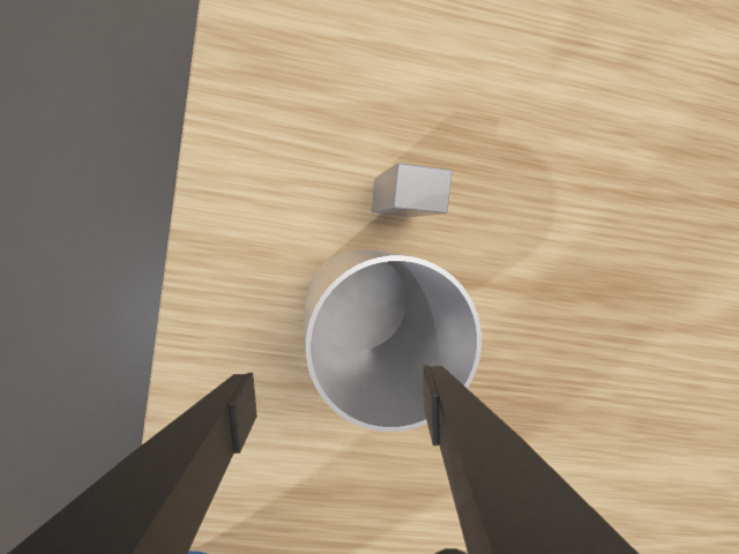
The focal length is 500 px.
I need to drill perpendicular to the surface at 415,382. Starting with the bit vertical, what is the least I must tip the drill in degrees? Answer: 89 deg.
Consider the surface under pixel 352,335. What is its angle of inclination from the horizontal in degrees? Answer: 0 deg.
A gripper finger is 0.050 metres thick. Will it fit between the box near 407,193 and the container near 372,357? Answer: No.
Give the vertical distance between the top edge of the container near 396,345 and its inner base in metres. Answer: 0.173 metres.
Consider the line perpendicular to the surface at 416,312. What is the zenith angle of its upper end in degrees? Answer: 88 deg.
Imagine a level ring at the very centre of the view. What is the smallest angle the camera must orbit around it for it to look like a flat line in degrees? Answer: 80 deg.
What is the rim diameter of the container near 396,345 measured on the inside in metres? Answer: 0.099 metres.
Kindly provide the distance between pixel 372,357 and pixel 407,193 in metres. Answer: 0.159 metres.
